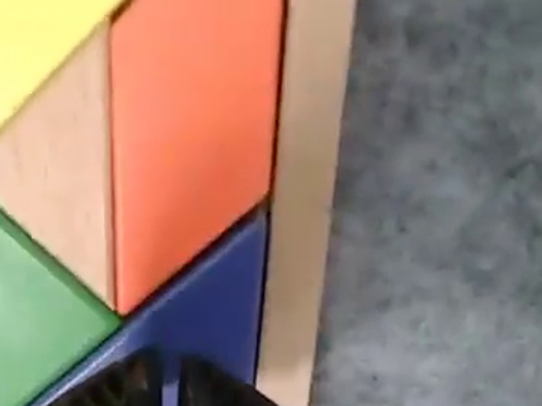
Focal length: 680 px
Prompt: Is the orange parallelogram located at [194, 95] less than 20 centimeters away from where the picture was taken? Return JSON.
Response: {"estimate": true}

Prompt: Which sits closer to the camera, the spot at [340, 292] or the wood-coloured triangle located at [58, 180], in this frame? Return JSON.
Response: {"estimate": "wood-coloured triangle located at [58, 180]"}

Prompt: Give me the depth of the spot at [332, 275]. In centimetres, please. Return JSON.
Response: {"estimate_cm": 13.0}

Prompt: Estimate the camera's range to the spot at [142, 281]. In centimetres, please. Return JSON.
Response: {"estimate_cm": 11.7}

Prompt: Estimate how far from the lens the dark blue triangle located at [216, 295] is. In centimetres, please. Return JSON.
Response: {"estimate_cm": 11.9}

